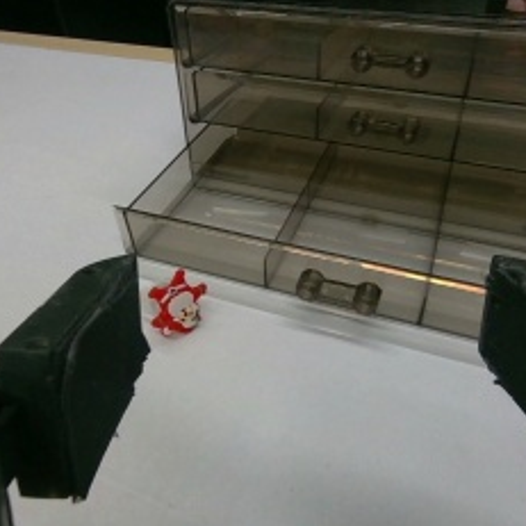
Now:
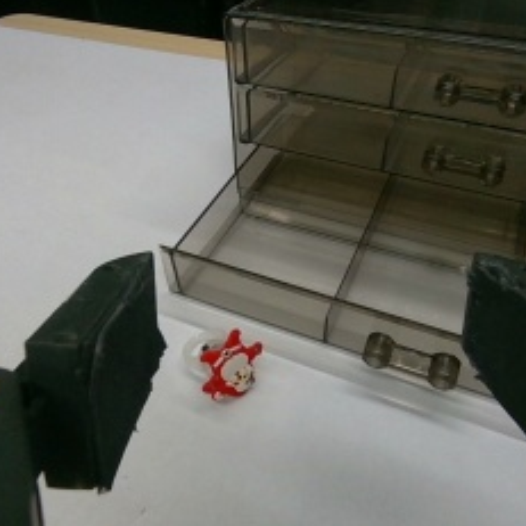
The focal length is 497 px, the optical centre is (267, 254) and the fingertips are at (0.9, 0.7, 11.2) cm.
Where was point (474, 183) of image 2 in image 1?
[395, 143]
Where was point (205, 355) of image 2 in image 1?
[152, 292]
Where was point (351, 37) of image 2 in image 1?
[281, 17]
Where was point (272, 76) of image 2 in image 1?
[215, 57]
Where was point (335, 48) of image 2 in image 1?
[268, 29]
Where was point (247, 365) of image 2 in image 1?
[192, 303]
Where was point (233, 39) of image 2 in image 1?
[177, 26]
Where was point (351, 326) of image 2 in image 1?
[289, 272]
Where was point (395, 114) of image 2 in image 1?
[322, 85]
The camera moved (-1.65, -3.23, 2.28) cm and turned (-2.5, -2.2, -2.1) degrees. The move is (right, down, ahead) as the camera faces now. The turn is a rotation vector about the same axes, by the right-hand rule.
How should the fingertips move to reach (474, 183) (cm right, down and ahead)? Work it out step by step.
Same point in image 1: (395, 143)
Lens distortion: small
Without the rotation = (395, 143) rotated by (2.5, 2.2, 2.1) degrees = (422, 124)
Disparity in y = 124 − 183 = -59 px
Pixels from centre = 124 − 254 = -130 px
Depth = (focal length × move down − pixels from centre × move ahead) ÷ disparity = (497 × (-3.23) − (-130) × 2.28) ÷ (-59) = (-1605.31 − (-296.4)) ÷ (-59) = -1308.91 ÷ (-59) = 22.2 cm
Right of the camera = (x − centre x) × depth ÷ focal length = (474 − 267) × 22.2 ÷ 497 = 9.2 cm
Down from the camera = (y − centre y) × depth ÷ focal length = (183 − 254) × 22.2 ÷ 497 = -3.2 cm
From the fingertips = (right, down, depth) − fingertips = (9.2, -3.2, 22.2) − (0.9, 0.7, 11.2) = (8.3, -3.9, 11.0) cm
Between the fingers? no
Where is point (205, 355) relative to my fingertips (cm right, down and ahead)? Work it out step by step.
Same point in image 1: (152, 292)
Lens distortion: small
Without the rotation = (152, 292) rotated by (2.5, 2.2, 2.1) degrees = (171, 266)
Disparity in y = 266 − 355 = -89 px
Pixels from centre = 266 − 254 = 12 px
Depth = (focal length × move down − pixels from centre × move ahead) ÷ disparity = (497 × (-3.23) − 12 × 2.28) ÷ (-89) = (-1605.31 − 27.36) ÷ (-89) = -1632.67 ÷ (-89) = 18.3 cm
Right of the camera = (x − centre x) × depth ÷ focal length = (205 − 267) × 18.3 ÷ 497 = -2.3 cm
Down from the camera = (y − centre y) × depth ÷ focal length = (355 − 254) × 18.3 ÷ 497 = 3.7 cm
From the fingertips = (right, down, depth) − fingertips = (-2.3, 3.7, 18.3) − (0.9, 0.7, 11.2) = (-3.2, 3.0, 7.1) cm
Between the fingers? no
